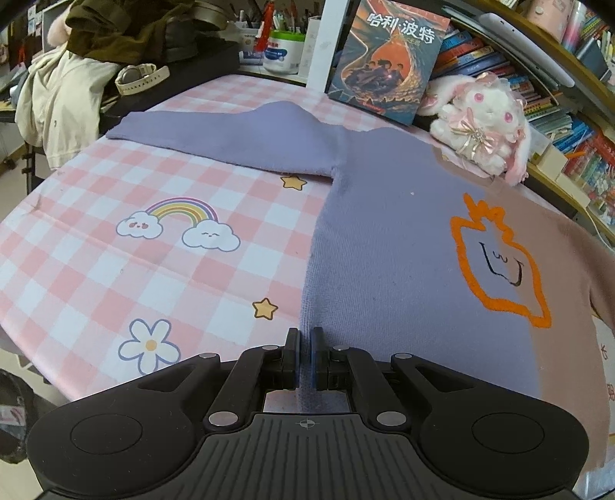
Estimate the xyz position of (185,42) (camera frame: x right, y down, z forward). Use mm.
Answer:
(-217, -391, 356)

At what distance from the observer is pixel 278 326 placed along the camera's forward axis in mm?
173

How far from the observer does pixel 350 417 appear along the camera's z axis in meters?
0.06

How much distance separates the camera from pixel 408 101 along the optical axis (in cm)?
40.5

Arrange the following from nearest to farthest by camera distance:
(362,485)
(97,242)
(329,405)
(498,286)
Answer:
(362,485) → (329,405) → (97,242) → (498,286)

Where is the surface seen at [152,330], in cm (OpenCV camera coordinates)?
(-9.4, 3.9, 15.1)

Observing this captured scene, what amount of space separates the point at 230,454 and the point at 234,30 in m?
0.77

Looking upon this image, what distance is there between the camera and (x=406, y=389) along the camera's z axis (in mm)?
77

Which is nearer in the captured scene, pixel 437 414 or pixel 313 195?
pixel 437 414

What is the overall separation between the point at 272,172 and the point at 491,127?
384 mm

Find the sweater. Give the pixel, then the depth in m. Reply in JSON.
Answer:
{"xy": [384, 239], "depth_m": 0.224}

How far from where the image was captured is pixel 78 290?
0.15 meters

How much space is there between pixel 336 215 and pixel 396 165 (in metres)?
0.14

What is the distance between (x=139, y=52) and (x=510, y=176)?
67.0cm

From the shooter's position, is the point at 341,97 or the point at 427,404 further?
the point at 341,97

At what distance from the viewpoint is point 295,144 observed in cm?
28.8

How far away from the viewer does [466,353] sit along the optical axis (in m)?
0.18

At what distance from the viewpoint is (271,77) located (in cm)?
52.6
